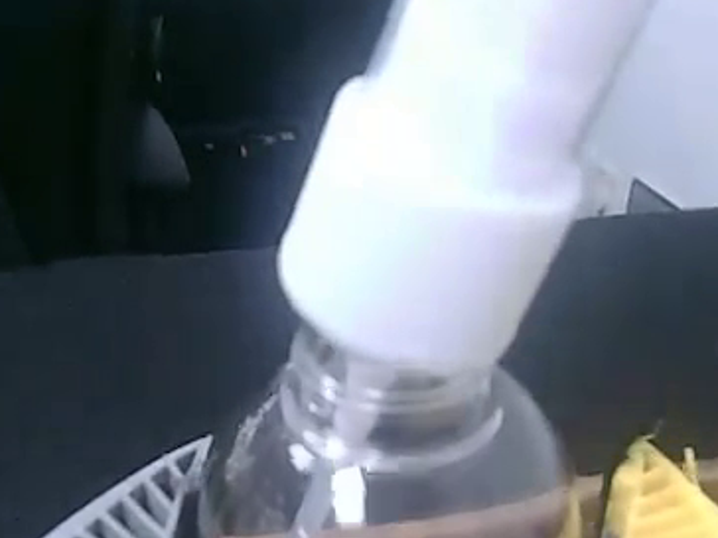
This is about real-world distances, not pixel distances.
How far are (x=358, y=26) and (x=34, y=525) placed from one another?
4.871 ft

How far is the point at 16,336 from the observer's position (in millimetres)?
322

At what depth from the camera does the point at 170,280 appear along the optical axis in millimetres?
363

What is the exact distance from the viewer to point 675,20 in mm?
1281

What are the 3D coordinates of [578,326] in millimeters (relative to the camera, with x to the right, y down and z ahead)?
(81, 21, 337)

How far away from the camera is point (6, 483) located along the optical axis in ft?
0.819

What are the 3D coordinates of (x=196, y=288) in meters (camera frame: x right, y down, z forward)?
(-0.065, 0.008, 0.356)

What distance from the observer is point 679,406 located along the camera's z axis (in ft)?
0.953

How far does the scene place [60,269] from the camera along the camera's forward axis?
37.2cm

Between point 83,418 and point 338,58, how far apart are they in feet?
4.681

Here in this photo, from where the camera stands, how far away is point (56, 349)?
1.029 feet

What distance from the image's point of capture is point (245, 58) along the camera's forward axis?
1.593m

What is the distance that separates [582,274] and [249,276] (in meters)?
0.137

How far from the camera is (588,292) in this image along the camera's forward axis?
1.179ft

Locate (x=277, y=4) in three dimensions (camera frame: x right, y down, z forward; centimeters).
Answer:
(-14.4, -46.2, 157.6)
